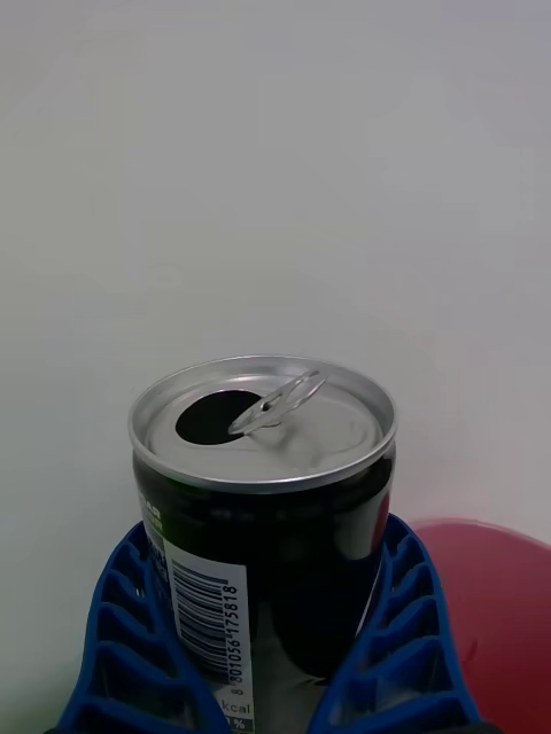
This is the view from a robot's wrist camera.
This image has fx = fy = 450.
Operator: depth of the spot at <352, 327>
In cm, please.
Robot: 22.5 centimetres.
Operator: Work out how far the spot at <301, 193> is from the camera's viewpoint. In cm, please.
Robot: Roughly 18.6 centimetres.
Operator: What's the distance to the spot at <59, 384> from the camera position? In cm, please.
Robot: Roughly 17.0 centimetres from the viewpoint.
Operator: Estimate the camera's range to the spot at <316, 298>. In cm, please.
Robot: That's 20.8 centimetres.
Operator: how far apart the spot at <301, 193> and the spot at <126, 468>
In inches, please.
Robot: ~5.5 inches
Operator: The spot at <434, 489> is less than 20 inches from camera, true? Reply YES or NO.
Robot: YES
